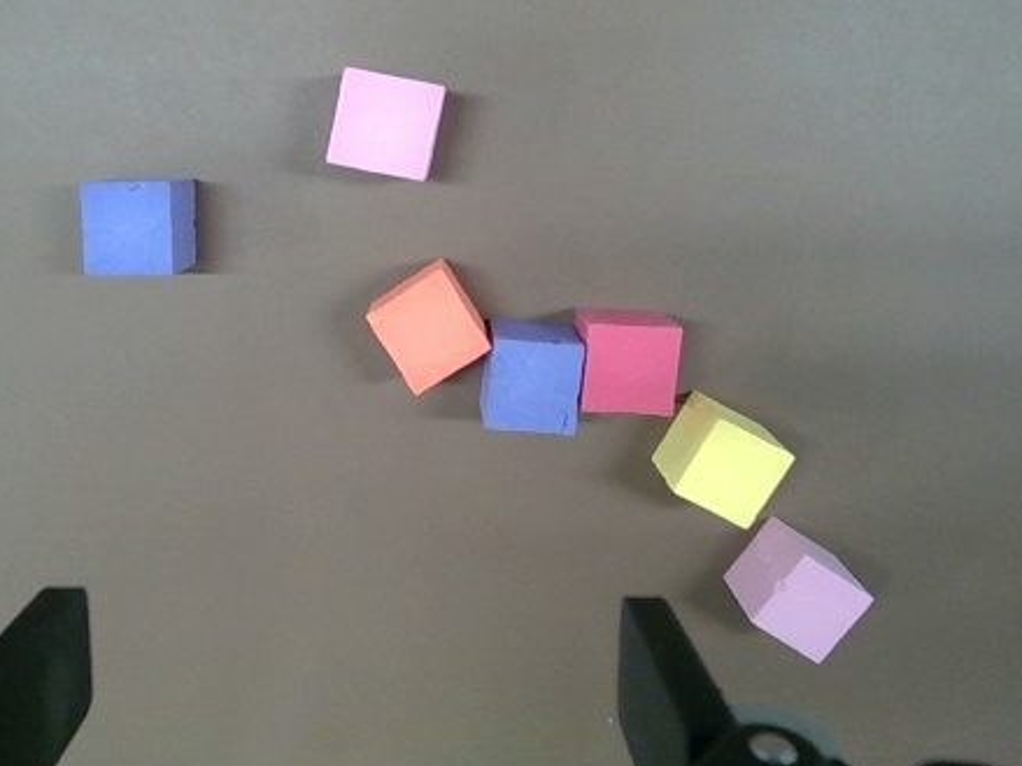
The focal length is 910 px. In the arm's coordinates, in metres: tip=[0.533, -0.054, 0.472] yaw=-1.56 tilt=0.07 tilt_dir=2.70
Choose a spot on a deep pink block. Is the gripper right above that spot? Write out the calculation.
Deep pink block: pixel (634, 345)
Spot straight below the gripper: (416, 302)
Offset right in the image: about 0.140 m
Offset up in the image: about -0.030 m
Image right, in the arm's axes = (cos(yaw), sin(yaw)) = (cos(-1.56), sin(-1.56)) = (0.011, -1.000)
Image up, in the arm's axes = (-sin(yaw), cos(yaw)) = (1.000, 0.011)
Move = offset right * image right + offset up * image up = 0.140 * (0.011, -1.000) + (-0.030) * (1.000, 0.011) = (-0.028, -0.140) m
New position = tip + move = (0.533, -0.054) + (-0.028, -0.140) = (0.505, -0.194) m
Length of the move = sqrt((-0.028)^2 + (-0.140)^2) = 0.143 m
Lined up (within 0.02 m)? 0.143 >= 0.02, so no
